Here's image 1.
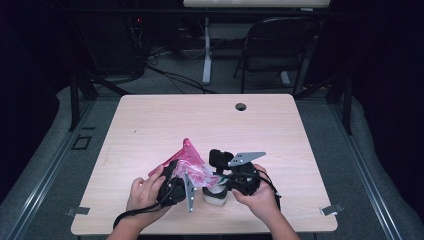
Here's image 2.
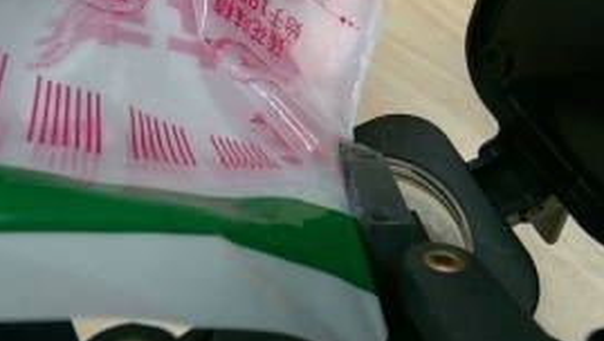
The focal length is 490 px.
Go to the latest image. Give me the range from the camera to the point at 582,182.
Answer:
Roughly 11.8 cm.
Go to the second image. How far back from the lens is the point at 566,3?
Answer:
That's 10.5 cm.
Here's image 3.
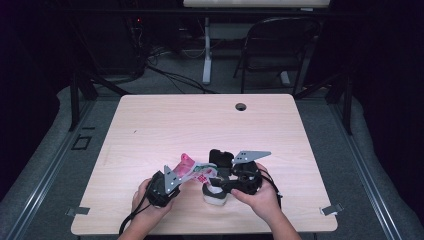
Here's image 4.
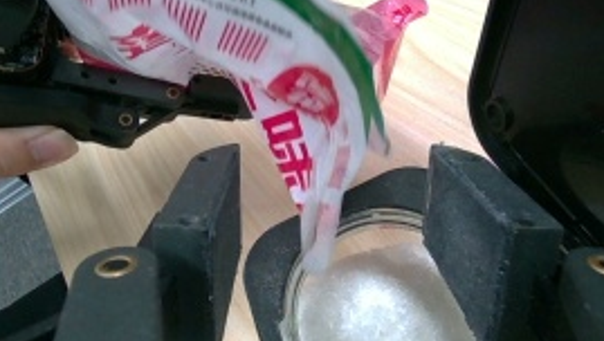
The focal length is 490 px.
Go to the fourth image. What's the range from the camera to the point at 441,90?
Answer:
Looks like 28.7 cm.
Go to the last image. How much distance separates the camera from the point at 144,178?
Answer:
About 31.2 cm from the camera.
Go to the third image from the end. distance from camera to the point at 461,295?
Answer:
That's 6.4 cm.
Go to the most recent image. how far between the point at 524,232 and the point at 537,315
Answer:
Just about 1.3 cm.
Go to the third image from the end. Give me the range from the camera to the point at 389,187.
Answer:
The camera is 8.8 cm from the point at 389,187.
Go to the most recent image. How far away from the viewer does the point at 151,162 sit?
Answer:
It's about 31.8 cm away.
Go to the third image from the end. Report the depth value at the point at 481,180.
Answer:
I'd say 14.0 cm.
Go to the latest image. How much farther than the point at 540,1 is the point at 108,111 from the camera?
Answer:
7.2 cm behind.
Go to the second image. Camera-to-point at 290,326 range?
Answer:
Close to 6.4 cm.
